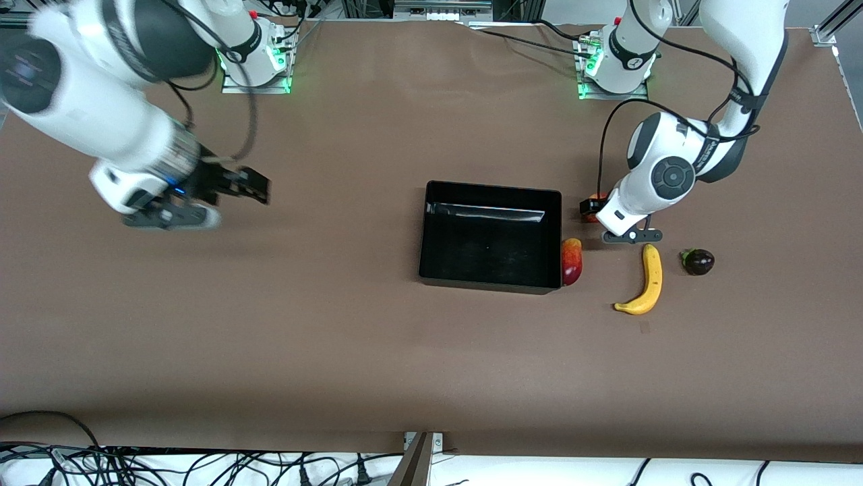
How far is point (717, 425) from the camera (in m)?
0.98
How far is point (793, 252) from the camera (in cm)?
110.4
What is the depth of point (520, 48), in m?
1.30
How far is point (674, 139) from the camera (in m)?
0.74
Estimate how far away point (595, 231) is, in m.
1.12
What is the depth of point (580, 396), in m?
0.99
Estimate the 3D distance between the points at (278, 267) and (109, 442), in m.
0.51
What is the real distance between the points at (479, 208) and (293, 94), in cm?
62.3
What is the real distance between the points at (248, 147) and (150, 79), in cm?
73.3
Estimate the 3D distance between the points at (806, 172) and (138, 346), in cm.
174.9
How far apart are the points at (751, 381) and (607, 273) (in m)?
0.39
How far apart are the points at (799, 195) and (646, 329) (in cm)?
57.2
